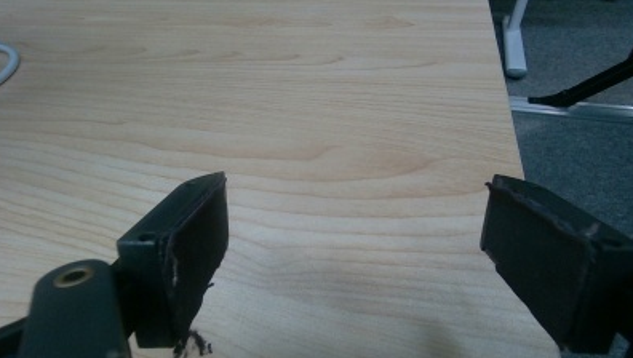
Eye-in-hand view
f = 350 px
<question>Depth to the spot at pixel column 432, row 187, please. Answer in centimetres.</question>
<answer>around 16.0cm</answer>
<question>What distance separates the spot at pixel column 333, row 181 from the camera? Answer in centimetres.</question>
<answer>around 16.8cm</answer>
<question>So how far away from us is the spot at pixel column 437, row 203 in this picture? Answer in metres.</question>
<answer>around 0.153m</answer>
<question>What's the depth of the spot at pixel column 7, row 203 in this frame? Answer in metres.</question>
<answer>around 0.176m</answer>
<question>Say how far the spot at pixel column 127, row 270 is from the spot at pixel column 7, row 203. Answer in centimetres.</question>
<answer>around 16.4cm</answer>
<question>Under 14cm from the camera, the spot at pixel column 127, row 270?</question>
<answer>yes</answer>
